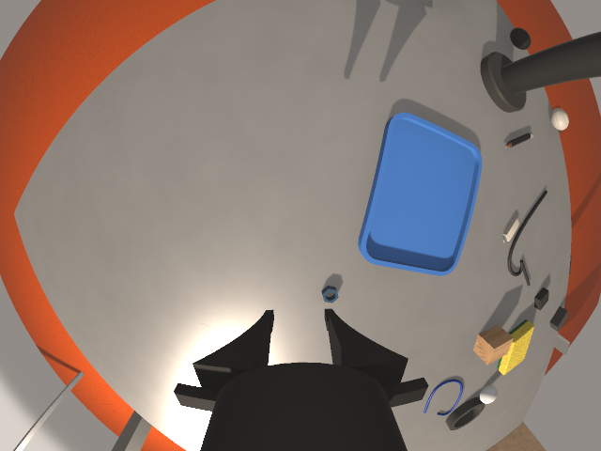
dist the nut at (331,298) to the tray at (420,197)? Approx. 146 millimeters
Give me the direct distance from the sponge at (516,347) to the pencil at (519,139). Approx. 369 millimeters
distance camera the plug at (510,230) Approx. 235 millimeters
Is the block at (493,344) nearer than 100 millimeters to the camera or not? No
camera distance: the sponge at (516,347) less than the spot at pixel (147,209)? No
